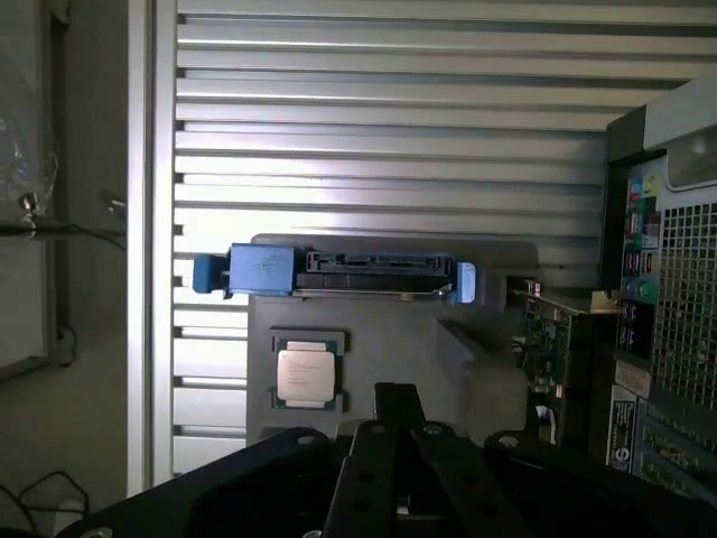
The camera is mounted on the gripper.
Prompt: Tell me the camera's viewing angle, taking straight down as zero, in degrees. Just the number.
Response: 3

